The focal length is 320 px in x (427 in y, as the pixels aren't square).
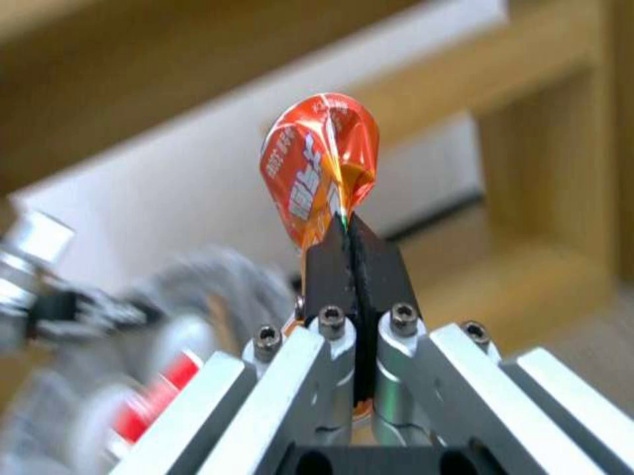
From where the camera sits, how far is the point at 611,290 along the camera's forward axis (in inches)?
23.78

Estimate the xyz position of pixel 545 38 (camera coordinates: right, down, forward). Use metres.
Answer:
(0.347, -0.226, 0.490)

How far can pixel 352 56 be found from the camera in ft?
3.417

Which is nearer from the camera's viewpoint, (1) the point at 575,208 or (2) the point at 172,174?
(1) the point at 575,208

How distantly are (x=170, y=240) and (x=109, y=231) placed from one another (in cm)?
19.7

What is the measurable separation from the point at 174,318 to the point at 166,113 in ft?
1.420

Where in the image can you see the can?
(321, 166)

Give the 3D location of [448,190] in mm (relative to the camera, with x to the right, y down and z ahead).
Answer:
(469, -122, 1164)

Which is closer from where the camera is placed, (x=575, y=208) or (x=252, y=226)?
(x=575, y=208)

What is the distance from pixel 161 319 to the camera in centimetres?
38.7

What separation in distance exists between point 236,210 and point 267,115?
26.5cm

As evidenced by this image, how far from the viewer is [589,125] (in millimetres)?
543

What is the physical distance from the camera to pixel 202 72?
0.675 m

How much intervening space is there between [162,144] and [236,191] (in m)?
0.256

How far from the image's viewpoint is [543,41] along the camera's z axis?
19.32 inches

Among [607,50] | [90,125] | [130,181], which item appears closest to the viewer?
[607,50]

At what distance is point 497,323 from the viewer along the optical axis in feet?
1.940

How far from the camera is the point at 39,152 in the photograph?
0.672 m
